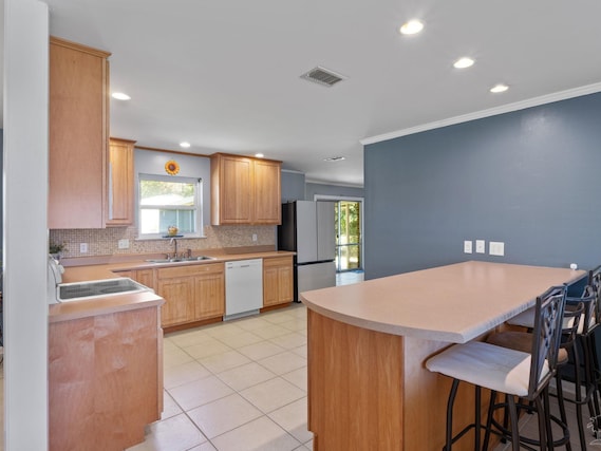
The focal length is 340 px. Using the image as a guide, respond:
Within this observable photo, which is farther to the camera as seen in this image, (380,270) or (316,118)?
(380,270)

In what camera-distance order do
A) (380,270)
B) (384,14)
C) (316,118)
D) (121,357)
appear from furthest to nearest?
(380,270)
(316,118)
(121,357)
(384,14)

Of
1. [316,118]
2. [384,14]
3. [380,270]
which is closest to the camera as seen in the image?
[384,14]

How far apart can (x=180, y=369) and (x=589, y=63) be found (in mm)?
4016

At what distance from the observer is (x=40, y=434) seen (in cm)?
163

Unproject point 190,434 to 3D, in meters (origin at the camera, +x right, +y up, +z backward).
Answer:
(-0.71, -1.36, -2.22)

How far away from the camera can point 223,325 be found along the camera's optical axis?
14.9 ft

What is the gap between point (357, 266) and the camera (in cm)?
957

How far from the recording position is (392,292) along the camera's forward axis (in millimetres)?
1908

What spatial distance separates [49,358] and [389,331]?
5.84ft

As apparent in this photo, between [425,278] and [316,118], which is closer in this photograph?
[425,278]

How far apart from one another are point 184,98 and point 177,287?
238 cm

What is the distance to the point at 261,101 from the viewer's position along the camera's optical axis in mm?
2888

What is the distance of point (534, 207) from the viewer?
2.86 m

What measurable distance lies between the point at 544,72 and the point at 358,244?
7328 mm

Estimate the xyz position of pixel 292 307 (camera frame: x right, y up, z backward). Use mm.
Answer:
(-132, -1328, -5470)

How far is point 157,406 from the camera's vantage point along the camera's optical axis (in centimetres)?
219

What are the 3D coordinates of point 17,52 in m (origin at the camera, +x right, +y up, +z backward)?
(-1.27, 0.78, -1.55)

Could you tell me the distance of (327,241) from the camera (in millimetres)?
6021

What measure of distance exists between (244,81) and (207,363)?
258 centimetres

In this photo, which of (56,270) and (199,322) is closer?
(56,270)

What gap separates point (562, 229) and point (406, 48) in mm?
1988

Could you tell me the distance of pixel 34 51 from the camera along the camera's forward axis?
1.58 meters
